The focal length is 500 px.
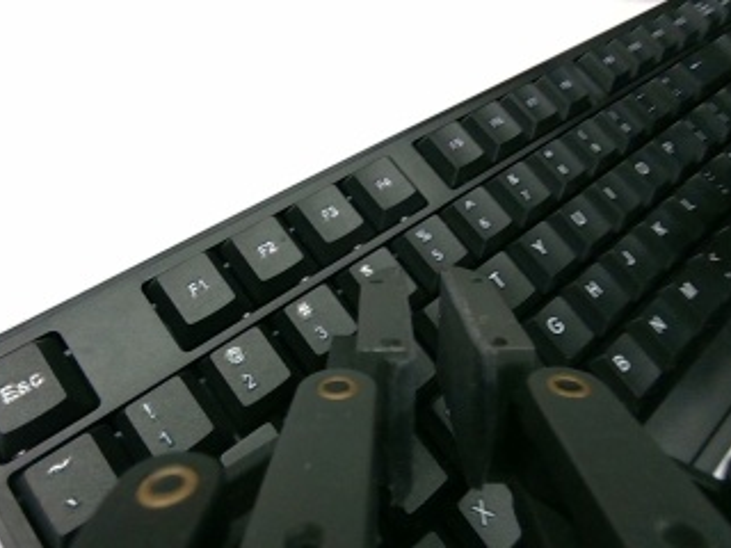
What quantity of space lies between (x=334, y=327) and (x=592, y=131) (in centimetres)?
11.5

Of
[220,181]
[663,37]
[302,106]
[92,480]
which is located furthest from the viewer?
[663,37]

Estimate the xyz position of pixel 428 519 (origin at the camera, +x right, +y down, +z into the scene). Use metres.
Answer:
(0.014, 0.053, 0.107)

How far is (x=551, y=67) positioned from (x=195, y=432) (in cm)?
16.9

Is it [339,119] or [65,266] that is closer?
[65,266]

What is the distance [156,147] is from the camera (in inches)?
6.01

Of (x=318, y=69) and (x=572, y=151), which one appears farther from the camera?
(x=318, y=69)

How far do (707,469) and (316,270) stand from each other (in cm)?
11.6

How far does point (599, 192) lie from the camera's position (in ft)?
0.505

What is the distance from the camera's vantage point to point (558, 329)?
5.06 inches

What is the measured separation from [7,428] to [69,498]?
0.018m

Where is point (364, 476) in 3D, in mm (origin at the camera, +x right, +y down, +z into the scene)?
(0, 22, 53)

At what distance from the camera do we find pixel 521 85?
166 millimetres

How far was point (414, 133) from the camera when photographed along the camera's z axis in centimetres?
15.0

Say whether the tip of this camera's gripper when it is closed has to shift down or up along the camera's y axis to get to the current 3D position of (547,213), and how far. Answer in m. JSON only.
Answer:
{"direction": "up", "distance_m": 0.025}

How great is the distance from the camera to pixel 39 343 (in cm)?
10.2

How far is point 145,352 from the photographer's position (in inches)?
4.23

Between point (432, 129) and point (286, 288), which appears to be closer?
point (286, 288)

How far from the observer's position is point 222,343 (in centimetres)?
11.1

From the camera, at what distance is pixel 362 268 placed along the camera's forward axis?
0.404ft

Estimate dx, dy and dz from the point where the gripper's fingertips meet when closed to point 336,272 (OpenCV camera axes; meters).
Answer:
(-0.021, -0.007, 0.012)

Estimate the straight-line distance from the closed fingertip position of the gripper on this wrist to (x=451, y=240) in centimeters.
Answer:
2.7

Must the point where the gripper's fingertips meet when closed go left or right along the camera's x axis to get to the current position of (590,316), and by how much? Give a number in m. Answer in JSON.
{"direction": "right", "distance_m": 0.048}

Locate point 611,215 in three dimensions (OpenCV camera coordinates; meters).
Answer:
(0.077, -0.018, 0.152)

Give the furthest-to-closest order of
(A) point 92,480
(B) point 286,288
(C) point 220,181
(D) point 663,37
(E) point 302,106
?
(D) point 663,37 > (E) point 302,106 > (C) point 220,181 > (B) point 286,288 > (A) point 92,480

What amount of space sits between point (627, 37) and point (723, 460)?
6.28 inches

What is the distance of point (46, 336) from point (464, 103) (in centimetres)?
13.3
